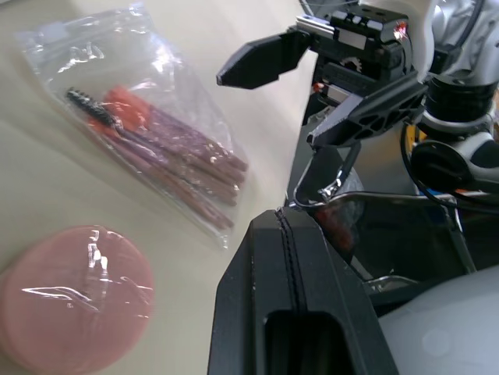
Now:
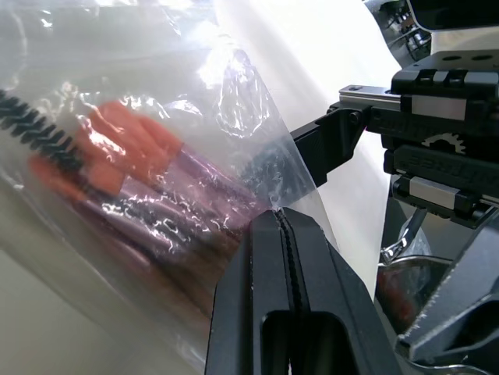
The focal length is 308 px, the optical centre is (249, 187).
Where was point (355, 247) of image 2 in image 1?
[260, 173]
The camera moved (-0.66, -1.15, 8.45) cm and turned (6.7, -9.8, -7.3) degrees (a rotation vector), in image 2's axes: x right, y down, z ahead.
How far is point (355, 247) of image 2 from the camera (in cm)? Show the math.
Same point in image 1: (260, 173)
Lens distortion: small
Without the rotation = (260, 173) rotated by (-6.7, 9.8, 7.3) degrees = (313, 214)
Disparity in x = 313 − 355 = -42 px
Pixels from centre = 313 − 249 = 64 px
Depth = (focal length × move right − pixels from centre × move ahead) ÷ disparity = (308 × (-0.66) − 64 × 8.45) ÷ (-42) = (-203.28 − 540.8) ÷ (-42) = -744.08 ÷ (-42) = 17.7 cm
